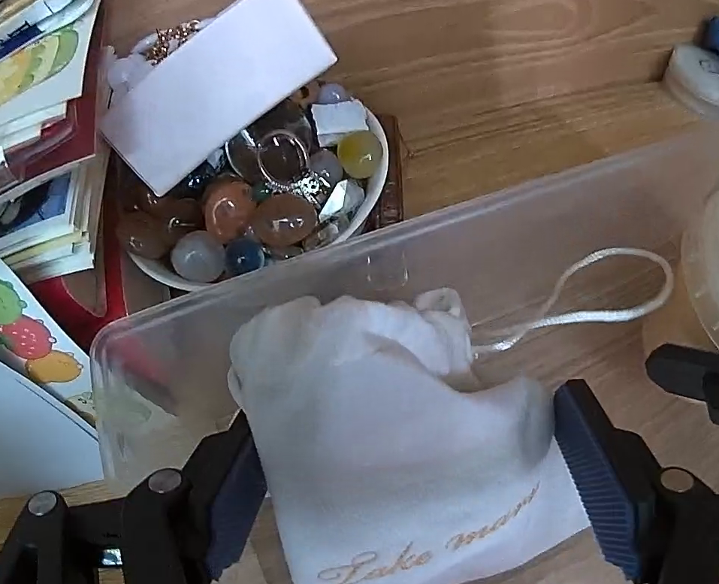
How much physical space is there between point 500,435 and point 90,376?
11.4 cm

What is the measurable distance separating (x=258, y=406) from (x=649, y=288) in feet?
0.57

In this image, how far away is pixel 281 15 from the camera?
0.367ft

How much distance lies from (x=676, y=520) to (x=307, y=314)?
8.4 centimetres

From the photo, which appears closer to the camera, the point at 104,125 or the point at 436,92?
the point at 104,125

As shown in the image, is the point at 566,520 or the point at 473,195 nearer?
the point at 566,520

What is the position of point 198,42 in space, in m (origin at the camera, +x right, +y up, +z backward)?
(-0.047, 0.067, -0.109)

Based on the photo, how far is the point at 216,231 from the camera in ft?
0.46

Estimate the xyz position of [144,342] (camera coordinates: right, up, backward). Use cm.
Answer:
(-5.6, -1.3, -11.0)

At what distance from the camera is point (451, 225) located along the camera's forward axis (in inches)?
4.77

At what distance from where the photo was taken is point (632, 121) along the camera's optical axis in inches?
9.50

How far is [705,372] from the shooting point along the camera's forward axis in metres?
0.09

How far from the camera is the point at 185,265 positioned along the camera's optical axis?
14.0cm

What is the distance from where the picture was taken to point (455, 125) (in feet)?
0.81

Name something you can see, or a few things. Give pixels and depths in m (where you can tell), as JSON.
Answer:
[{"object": "pale box", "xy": [222, 85], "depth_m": 0.119}, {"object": "clear plastic bin", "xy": [499, 205]}, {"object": "white drawstring pouch", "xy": [409, 423], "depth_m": 0.098}]

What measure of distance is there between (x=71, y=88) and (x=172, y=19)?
105mm

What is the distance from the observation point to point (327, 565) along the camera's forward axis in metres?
0.10
